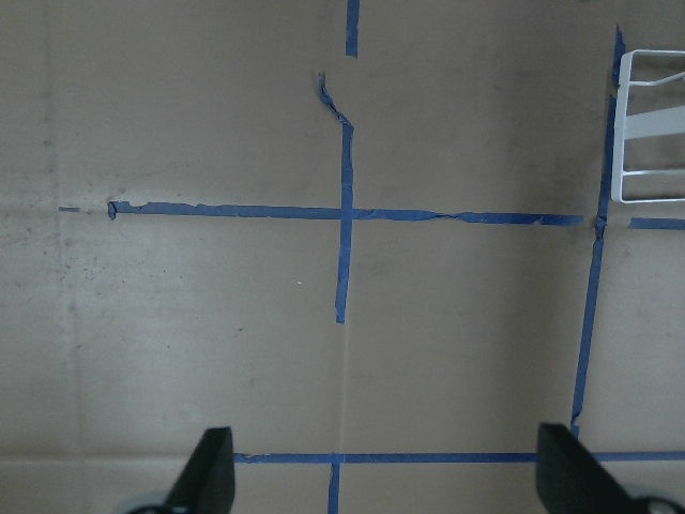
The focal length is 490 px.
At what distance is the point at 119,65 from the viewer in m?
0.412

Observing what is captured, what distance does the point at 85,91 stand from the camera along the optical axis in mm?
414

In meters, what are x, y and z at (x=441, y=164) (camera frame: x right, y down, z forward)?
(0.083, -0.080, 0.443)

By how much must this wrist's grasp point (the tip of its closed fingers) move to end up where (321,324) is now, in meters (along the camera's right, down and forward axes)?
(-0.036, 0.006, 0.301)

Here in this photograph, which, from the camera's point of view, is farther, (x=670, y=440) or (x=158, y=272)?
(x=670, y=440)

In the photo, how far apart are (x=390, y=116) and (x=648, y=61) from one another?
236mm

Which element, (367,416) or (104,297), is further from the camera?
(367,416)

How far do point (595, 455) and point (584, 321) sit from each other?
0.474 feet

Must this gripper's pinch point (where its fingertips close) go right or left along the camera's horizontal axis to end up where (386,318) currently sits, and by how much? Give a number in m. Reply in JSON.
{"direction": "right", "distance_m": 0.025}

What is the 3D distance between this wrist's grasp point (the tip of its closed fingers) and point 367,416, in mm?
334

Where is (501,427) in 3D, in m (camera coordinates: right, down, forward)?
(0.151, 0.173, 0.491)

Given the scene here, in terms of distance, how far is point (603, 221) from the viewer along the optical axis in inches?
18.16

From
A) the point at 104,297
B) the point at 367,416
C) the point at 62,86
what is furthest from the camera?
the point at 367,416

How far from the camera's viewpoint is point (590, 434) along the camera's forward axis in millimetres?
498

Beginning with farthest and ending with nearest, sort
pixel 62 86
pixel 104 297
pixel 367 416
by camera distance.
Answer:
pixel 367 416 > pixel 104 297 > pixel 62 86

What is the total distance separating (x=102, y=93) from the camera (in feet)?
1.360

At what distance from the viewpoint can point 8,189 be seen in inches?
16.64

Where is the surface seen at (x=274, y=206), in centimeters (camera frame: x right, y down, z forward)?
(-6.6, -4.2, 44.0)

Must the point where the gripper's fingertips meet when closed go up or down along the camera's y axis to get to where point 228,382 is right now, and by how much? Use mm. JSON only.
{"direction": "down", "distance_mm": 61}

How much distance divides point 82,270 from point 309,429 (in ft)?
0.836

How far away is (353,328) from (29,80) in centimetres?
34.9

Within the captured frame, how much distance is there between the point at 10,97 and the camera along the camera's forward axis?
41.0 centimetres

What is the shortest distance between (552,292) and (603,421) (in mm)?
148

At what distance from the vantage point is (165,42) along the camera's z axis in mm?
411

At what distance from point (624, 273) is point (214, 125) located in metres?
0.402

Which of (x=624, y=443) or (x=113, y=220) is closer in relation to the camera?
(x=113, y=220)

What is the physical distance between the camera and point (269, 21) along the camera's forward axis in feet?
1.359
